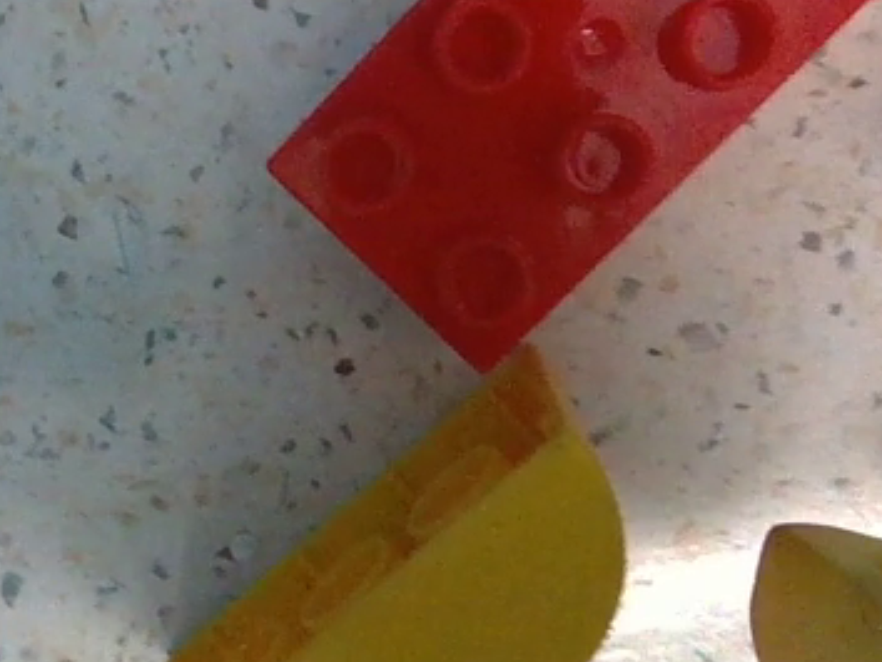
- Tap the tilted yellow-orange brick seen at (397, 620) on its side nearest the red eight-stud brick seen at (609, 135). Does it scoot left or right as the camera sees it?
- left
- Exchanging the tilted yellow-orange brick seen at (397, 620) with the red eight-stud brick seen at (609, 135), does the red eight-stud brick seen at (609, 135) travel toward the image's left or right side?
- left
